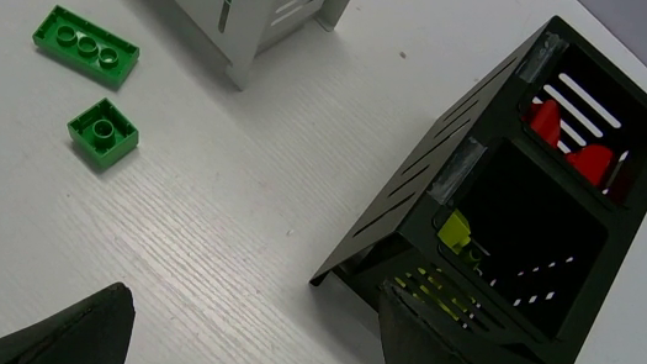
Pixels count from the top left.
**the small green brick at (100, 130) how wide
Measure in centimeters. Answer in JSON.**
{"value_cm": 3.5}

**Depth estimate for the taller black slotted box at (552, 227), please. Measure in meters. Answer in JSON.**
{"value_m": 0.274}

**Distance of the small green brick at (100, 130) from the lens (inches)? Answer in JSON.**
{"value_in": 12.5}

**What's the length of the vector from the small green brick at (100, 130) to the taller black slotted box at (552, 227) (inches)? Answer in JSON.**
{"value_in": 11.2}

